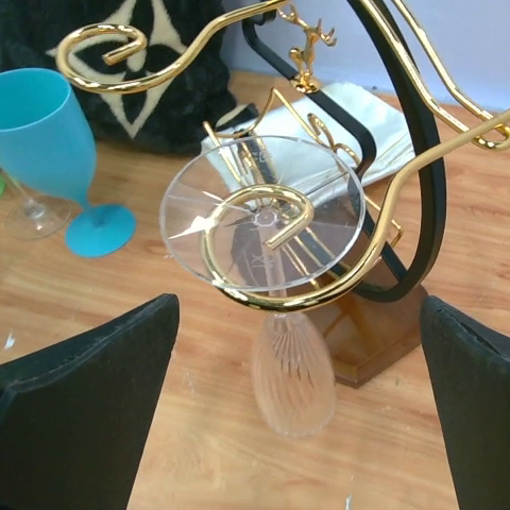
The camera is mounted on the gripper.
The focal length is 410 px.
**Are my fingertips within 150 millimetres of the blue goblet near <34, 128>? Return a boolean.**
false

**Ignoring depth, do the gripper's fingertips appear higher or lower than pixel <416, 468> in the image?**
higher

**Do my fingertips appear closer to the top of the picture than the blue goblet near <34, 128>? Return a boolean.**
false

